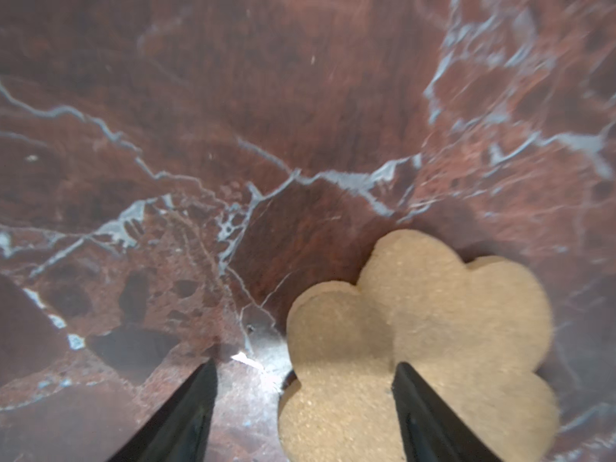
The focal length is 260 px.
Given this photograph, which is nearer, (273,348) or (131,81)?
(131,81)

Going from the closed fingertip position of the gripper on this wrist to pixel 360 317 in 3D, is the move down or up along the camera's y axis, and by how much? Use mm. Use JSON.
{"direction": "up", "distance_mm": 20}

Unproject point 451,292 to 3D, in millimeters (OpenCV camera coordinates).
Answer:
(54, 22, 98)

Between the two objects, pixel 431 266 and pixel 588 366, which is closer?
pixel 431 266

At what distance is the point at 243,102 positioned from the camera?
0.086 metres

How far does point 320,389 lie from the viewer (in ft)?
0.334

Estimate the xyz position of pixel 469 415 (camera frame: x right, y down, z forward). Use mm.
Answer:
(68, 72, 110)

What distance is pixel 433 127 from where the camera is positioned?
0.093 m

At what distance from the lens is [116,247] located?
91 millimetres

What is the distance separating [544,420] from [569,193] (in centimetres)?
9.0

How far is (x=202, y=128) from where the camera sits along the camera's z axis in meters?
0.087

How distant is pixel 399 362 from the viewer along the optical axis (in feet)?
0.335

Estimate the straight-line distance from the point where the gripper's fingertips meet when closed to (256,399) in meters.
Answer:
0.027

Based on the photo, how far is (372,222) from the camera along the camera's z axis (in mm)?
98

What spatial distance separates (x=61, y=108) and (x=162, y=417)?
0.306 ft

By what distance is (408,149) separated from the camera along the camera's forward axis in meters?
0.094

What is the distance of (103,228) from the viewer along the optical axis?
0.293 ft

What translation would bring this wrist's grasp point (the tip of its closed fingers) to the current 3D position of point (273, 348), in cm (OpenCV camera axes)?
(-1.2, -0.7, 0.9)

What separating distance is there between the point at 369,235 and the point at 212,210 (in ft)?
0.190

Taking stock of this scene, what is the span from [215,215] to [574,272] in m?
0.145

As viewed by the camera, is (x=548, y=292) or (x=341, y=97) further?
(x=548, y=292)

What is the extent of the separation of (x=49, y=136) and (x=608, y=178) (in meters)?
0.202

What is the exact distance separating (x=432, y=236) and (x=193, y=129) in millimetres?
94

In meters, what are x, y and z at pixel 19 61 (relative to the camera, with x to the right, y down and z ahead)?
(-0.089, -0.049, 0.079)

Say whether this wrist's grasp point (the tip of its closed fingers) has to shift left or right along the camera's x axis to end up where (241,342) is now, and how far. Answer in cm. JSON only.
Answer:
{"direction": "left", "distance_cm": 2.4}
